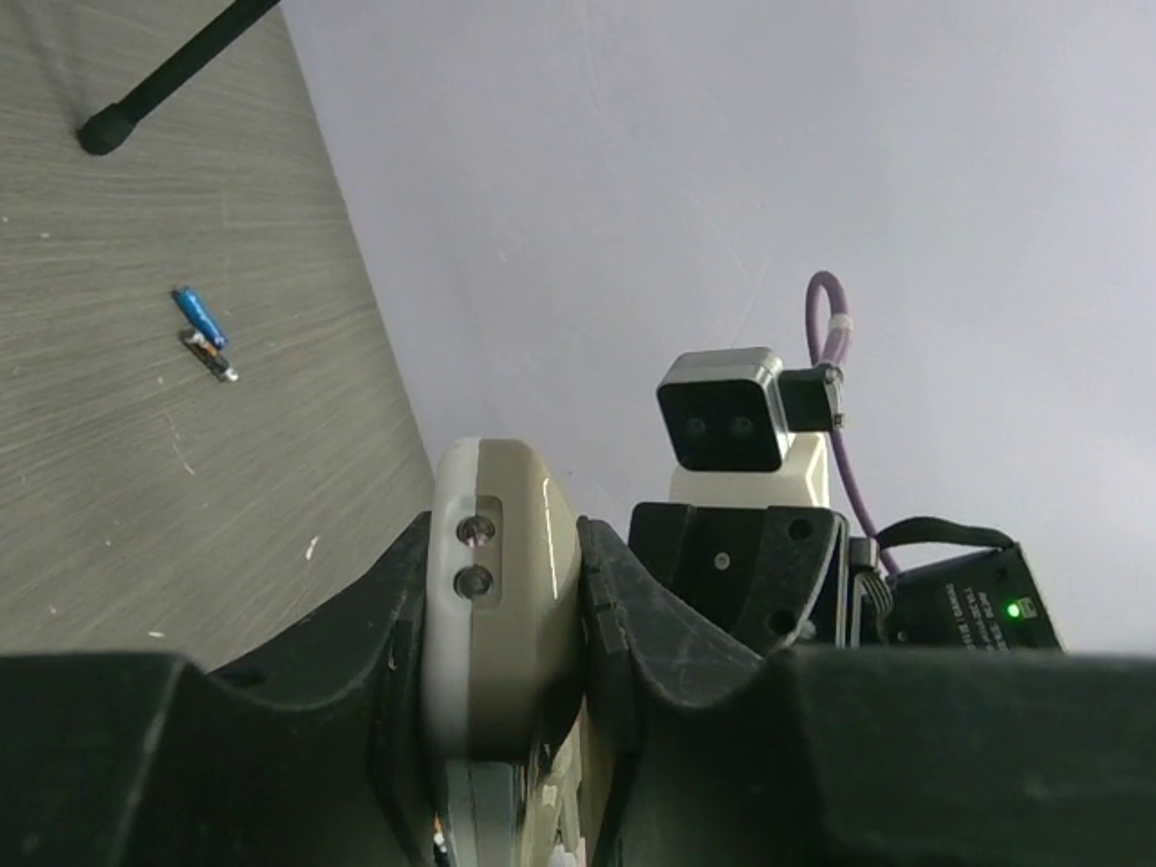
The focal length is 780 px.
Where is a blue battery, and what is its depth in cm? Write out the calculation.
Pixel: (188, 298)
Edges: (180, 288), (220, 349)
Size in the image = √((220 - 180)² + (349 - 288)²) = 73 px
Real size ≈ 4.2 cm
Distance from the camera = focal length · real size / size in the image = 780 · 4.2 / 73 = 44.9 cm
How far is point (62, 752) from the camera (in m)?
0.032
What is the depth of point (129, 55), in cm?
47.3
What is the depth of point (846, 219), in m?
0.737
